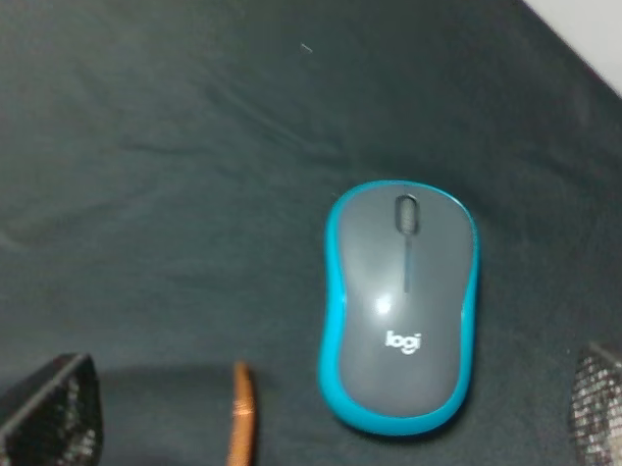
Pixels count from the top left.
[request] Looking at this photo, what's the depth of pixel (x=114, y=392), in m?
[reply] 0.234 metres.
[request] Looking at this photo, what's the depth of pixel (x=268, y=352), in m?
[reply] 0.239 metres.
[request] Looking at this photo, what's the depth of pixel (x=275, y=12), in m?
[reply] 0.272 metres.
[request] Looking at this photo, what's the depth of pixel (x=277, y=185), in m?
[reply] 0.254 metres.
